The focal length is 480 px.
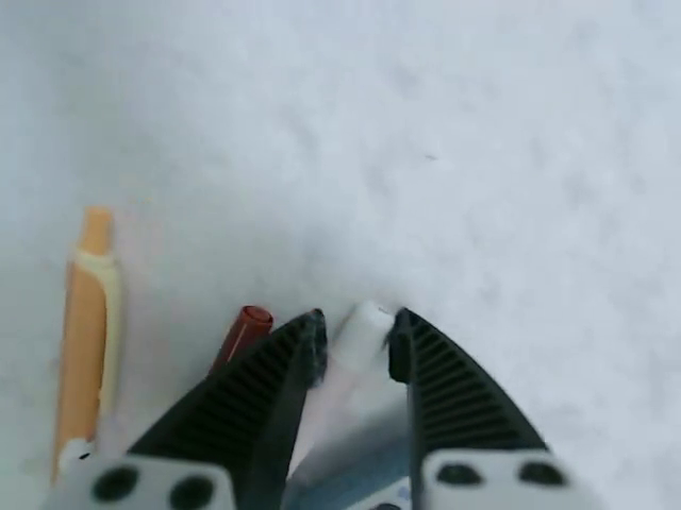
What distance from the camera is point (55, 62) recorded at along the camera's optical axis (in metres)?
0.143

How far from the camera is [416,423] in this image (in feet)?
0.304

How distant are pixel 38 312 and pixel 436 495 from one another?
5.75 inches

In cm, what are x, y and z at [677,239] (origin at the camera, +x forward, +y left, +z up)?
(13.3, -9.4, 0.2)

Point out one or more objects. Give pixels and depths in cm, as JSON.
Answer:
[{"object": "white-tipped pen", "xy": [364, 324], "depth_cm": 14.0}]

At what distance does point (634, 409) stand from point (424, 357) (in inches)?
3.27

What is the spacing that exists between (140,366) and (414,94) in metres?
0.124

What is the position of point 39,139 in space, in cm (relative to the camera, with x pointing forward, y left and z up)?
(14.9, 9.0, 3.3)

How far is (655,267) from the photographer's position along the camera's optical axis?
0.136 metres

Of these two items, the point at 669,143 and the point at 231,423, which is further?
the point at 669,143

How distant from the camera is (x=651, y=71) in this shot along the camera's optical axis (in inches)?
4.88

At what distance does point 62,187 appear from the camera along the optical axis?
15.2 cm

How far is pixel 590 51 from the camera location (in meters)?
0.125

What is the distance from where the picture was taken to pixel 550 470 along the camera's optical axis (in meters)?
0.079

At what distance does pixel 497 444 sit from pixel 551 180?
3.07 inches

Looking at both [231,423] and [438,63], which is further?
[438,63]

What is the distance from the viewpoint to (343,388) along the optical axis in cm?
14.4
